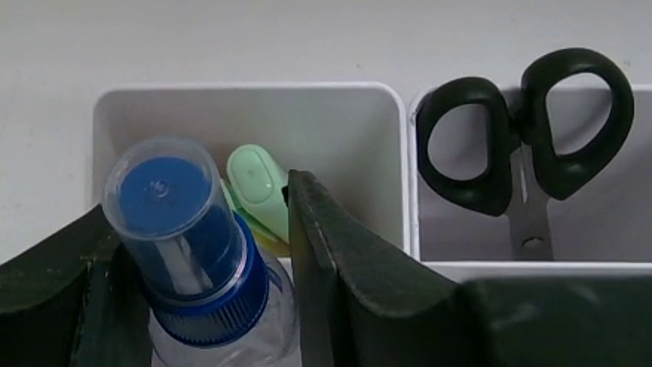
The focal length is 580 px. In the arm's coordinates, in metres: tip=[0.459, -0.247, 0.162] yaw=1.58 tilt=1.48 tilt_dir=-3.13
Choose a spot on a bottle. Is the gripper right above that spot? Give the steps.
Bottle: at (223, 324)
Going straight down, the gripper lands at: (245, 325)
Offset right in the image ≈ 0.001 m
Offset up in the image ≈ -0.042 m
Image right, in the arm's axes = (cos(yaw), sin(yaw)) = (cos(1.58), sin(1.58)) = (-0.009, 1.000)
Image up, in the arm's axes = (-sin(yaw), cos(yaw)) = (-1.000, -0.009)
Move = offset right × image right + offset up × image up = 0.001 × (-0.009, 1.000) + (-0.042) × (-1.000, -0.009) = (0.042, 0.001) m
Target = tip + move = (0.459, -0.247) + (0.042, 0.001) = (0.501, -0.246) m
Distance to move = √(0.042² + 0.001²) = 0.042 m
Lined up (within 0.02 m)? 0.042 ≥ 0.02, so no
